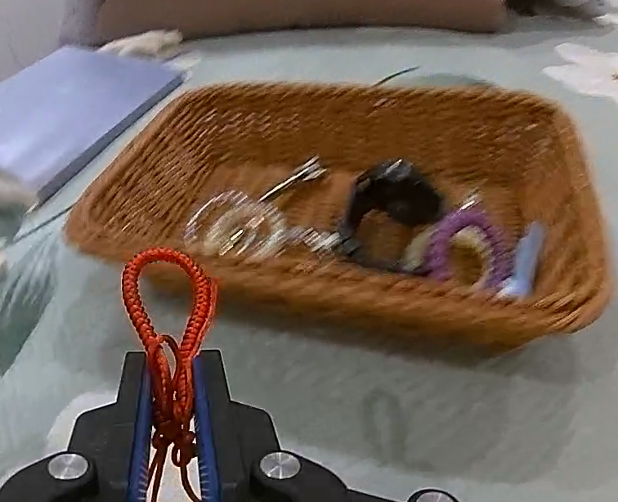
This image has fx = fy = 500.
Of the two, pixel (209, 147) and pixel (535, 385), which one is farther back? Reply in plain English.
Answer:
Probably pixel (209, 147).
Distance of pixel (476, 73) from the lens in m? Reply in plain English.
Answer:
About 0.504 m from the camera.
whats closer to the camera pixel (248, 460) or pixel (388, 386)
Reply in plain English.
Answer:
Pretty sure it's pixel (248, 460).
